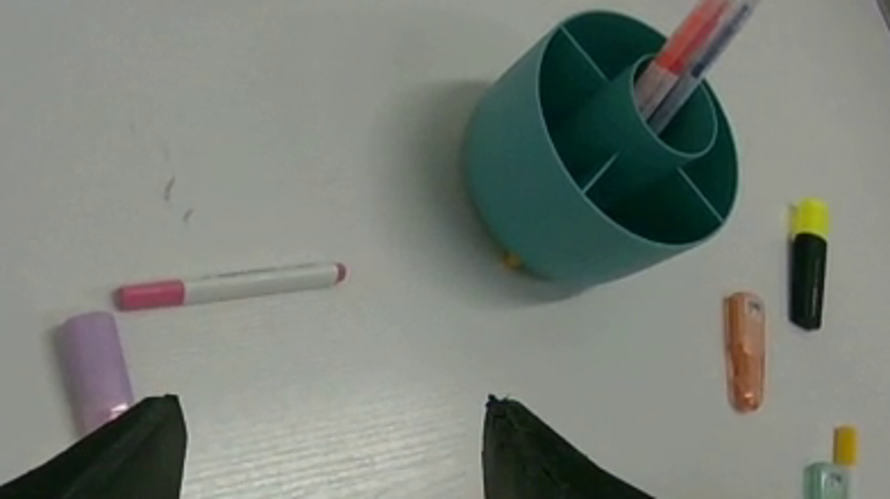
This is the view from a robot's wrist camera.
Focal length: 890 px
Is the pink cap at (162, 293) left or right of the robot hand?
Left.
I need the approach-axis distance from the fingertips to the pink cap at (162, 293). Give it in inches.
8.1 inches.
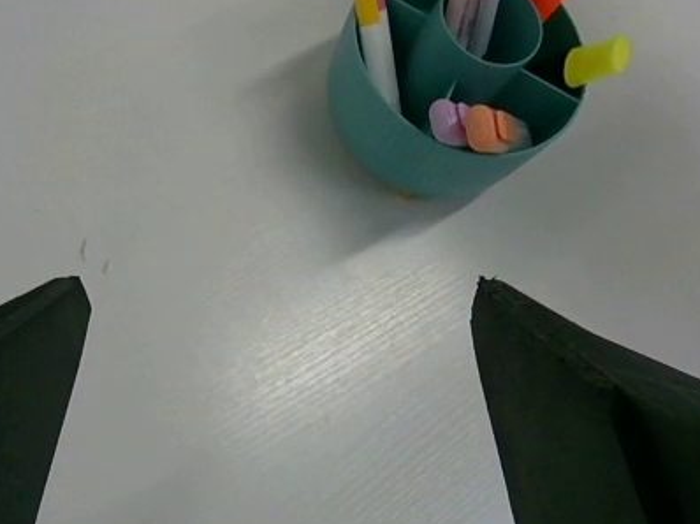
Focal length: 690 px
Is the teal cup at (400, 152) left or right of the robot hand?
Right.
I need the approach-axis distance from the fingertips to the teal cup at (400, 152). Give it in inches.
8.1 inches.
